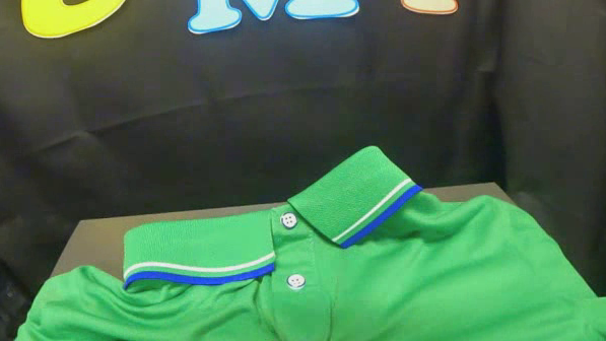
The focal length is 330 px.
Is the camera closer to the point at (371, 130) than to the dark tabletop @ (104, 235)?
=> No
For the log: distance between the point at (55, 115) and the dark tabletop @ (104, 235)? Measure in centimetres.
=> 60.4 cm
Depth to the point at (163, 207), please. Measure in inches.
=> 31.0 in
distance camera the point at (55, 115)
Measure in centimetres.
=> 61.6 cm
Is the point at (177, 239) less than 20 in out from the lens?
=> Yes
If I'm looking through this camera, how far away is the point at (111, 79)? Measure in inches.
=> 24.8 in
